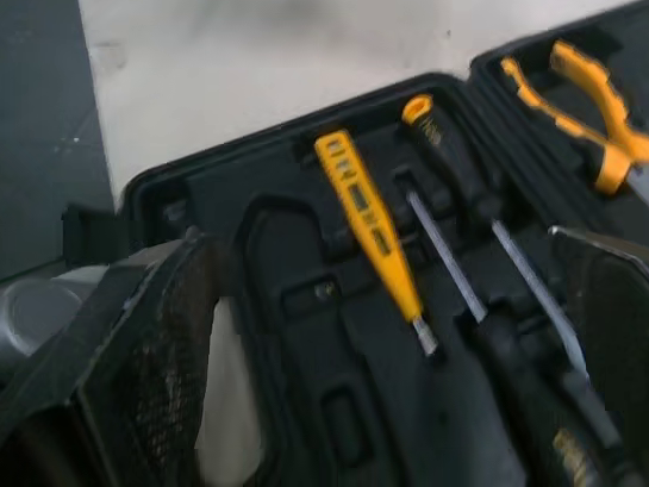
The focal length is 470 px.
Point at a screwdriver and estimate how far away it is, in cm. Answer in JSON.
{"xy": [369, 218], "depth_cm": 21.8}
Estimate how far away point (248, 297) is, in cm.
20.8
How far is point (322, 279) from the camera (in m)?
0.219
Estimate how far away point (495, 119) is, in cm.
24.3
